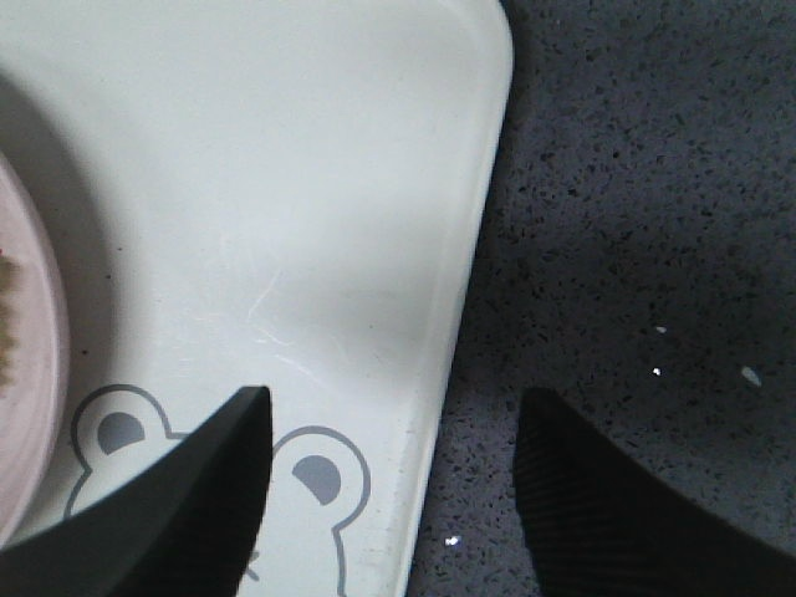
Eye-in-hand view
**Question:** Lateral offset, tool tip to the plate at (34, 363)? Answer in a sentence.
**Answer:** Centering the tool tip on the plate at (34, 363) calls for a sideways translation of 12.0 centimeters left.

**Question:** How far ahead of the fingertips, in the direction they point, is the plate at (34, 363)? Answer in a sentence.
**Answer:** The plate at (34, 363) lies ahead of the gripper tips, along the gripper axis, by 8.3 centimeters.

